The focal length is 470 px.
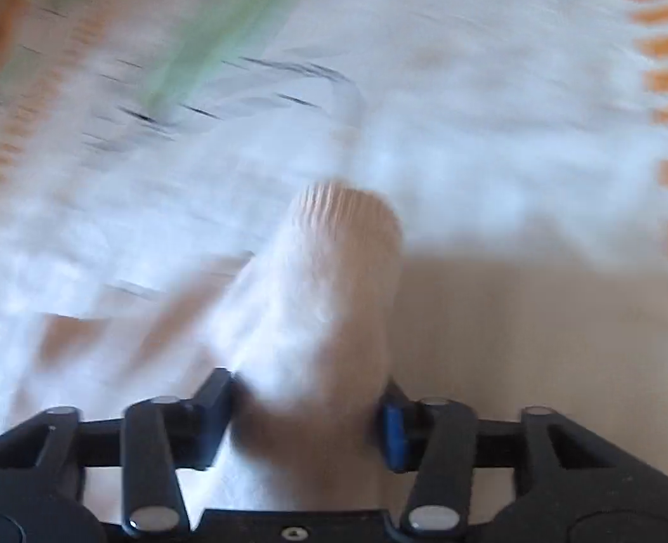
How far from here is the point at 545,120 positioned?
0.652 feet

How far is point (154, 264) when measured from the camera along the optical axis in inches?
11.00

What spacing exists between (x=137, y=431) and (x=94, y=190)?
375 millimetres

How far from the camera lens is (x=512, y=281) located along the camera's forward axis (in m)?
0.166

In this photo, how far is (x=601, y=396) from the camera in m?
0.130

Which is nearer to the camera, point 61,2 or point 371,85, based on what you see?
point 371,85

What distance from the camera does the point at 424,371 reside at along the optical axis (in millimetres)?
165

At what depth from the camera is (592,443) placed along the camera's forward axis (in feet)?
0.249

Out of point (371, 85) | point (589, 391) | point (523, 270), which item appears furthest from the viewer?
point (371, 85)

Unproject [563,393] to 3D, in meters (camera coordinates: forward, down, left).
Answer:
(0.138, 0.039, -0.075)

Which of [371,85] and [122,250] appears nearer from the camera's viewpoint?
[371,85]

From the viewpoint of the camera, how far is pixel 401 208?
0.208 meters

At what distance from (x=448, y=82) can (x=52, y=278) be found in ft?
1.113

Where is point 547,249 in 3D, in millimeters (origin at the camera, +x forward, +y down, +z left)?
(164, -8, -80)

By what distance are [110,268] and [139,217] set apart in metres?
0.043

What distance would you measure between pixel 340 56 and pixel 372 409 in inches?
10.00

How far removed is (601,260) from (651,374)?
46 mm

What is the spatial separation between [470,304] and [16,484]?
0.503 ft

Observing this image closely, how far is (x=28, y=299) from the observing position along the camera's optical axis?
35.4 centimetres

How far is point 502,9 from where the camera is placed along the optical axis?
25.5 cm

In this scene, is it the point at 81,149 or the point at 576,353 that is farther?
the point at 81,149

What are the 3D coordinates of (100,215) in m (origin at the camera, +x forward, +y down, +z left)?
(0.363, -0.048, 0.195)

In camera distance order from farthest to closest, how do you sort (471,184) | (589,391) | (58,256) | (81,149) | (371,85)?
(81,149) → (58,256) → (371,85) → (471,184) → (589,391)
